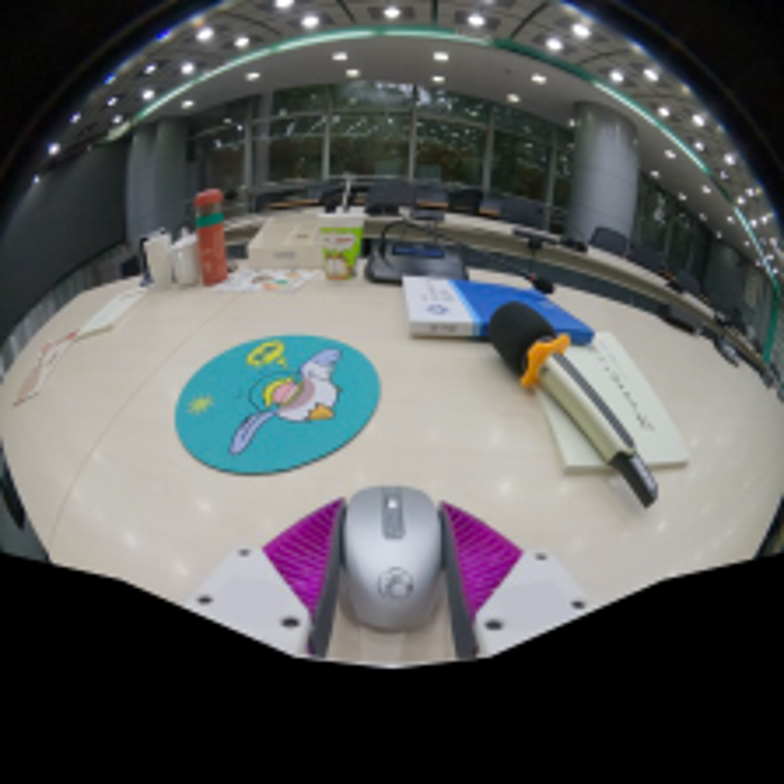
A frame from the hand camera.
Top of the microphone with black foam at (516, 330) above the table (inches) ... 3
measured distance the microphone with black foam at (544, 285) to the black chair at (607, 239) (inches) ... 125
